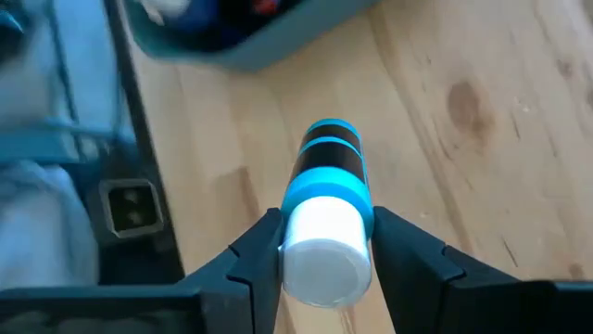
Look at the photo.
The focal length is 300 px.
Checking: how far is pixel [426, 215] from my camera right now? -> Around 0.181 metres.
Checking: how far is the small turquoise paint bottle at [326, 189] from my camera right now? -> Around 0.094 metres.
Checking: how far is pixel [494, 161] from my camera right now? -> Around 0.167 metres.
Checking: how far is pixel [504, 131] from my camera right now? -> Around 0.165 metres.
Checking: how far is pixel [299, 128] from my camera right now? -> Around 0.218 metres.
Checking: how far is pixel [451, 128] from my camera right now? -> Around 0.176 metres.
